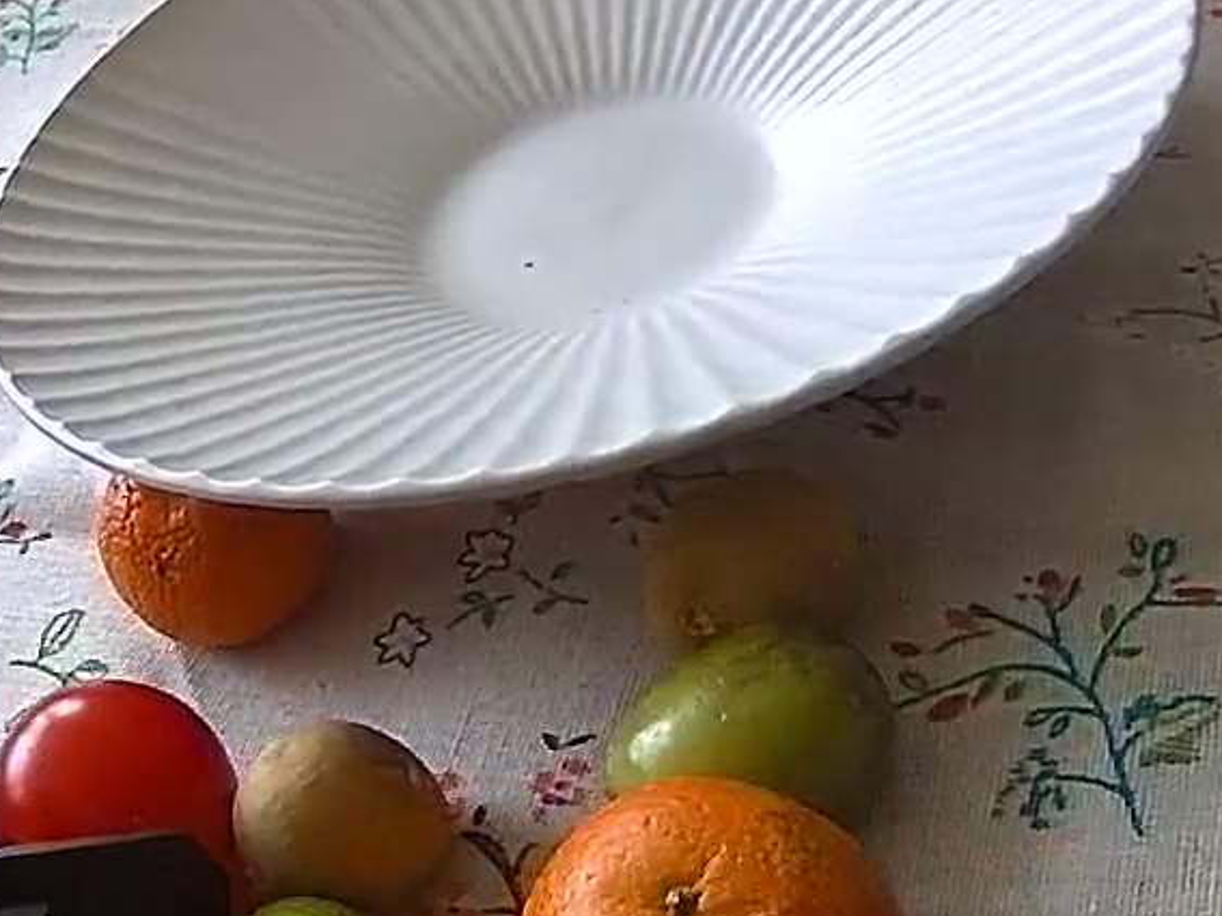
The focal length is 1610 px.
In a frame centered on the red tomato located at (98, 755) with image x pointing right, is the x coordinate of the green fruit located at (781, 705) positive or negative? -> positive
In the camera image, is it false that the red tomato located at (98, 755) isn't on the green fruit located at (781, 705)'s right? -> no
